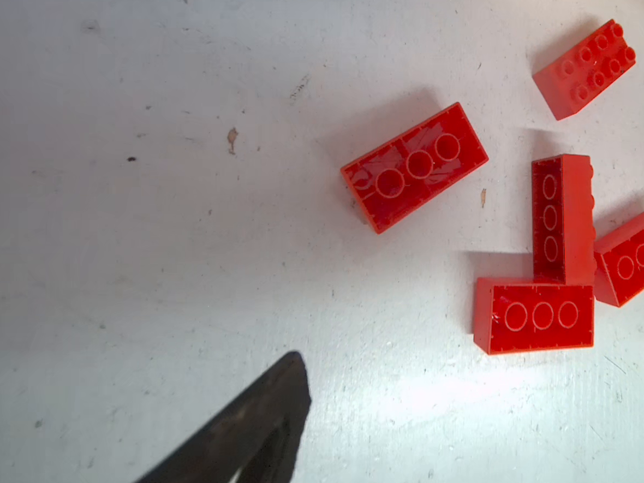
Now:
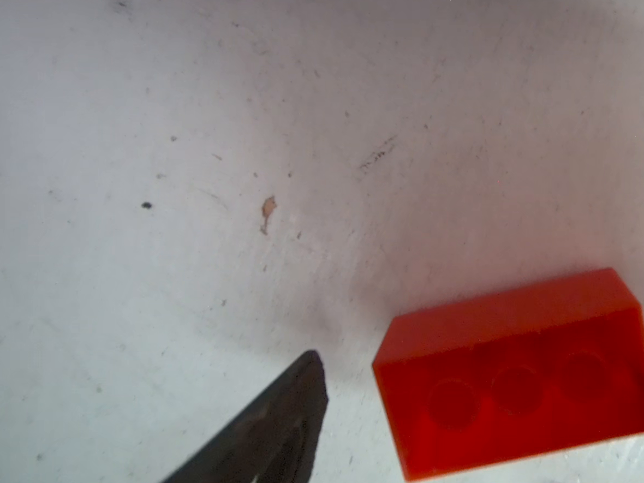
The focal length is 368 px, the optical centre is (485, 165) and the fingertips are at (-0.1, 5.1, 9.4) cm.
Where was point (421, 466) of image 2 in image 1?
[382, 222]
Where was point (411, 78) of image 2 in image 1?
[308, 42]
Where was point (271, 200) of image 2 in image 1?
[233, 130]
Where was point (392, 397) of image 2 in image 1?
[356, 187]
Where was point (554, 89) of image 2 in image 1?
[387, 35]
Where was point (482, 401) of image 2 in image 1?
[405, 175]
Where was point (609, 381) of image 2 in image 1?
[460, 147]
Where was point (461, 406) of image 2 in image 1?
[394, 183]
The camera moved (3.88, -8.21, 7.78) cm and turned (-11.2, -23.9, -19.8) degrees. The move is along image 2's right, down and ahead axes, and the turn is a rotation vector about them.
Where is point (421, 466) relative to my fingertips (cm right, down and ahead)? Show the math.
In image 1: (382, 222)
Lens distortion: small
With the camera's turn undone = (382, 222) rotated by (11.2, 23.9, 19.8) degrees = (536, 139)
Disparity in y = 139 - 466 = -327 px
Pixels from centre = 139 - 165 = -26 px
Depth = (focal length * move down - pixels from centre * move ahead) / disparity = (368 * (-8.21) - (-26) * 7.78) / (-327) = (-3021.28 - (-202.28)) / (-327) = -2819 / (-327) = 8.6 cm
Right of the camera ~ -1.5 cm
Down from the camera ~ 6.6 cm
From the fingertips = (right, down, depth) - fingertips = (-1.5, 6.6, 8.6) - (-0.1, 5.1, 9.4) = (-1.4, 1.5, -0.8) cm
Between the fingers? maybe
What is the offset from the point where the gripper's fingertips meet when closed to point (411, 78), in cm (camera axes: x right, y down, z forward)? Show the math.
In image 1: (308, 42)
Lens distortion: small
With the camera's turn undone = (308, 42) rotated by (11.2, 23.9, 19.8) degrees = (526, -59)
Disparity in y = -59 - 78 = -137 px
Pixels from centre = -59 - 165 = -224 px
Depth = (focal length * move down - pixels from centre * move ahead) / disparity = (368 * (-8.21) - (-224) * 7.78) / (-137) = (-3021.28 - (-1742.72)) / (-137) = -1278.56 / (-137) = 9.3 cm
Right of the camera = (x - centre x) * depth / focal length = (411 - 485) * 9.3 / 368 = -1.9 cm
Down from the camera = (y - centre y) * depth / focal length = (78 - 165) * 9.3 / 368 = -2.2 cm
From the fingertips = (right, down, depth) - fingertips = (-1.9, -2.2, 9.3) - (-0.1, 5.1, 9.4) = (-1.8, -7.3, -0.1) cm
Between the fingers? no
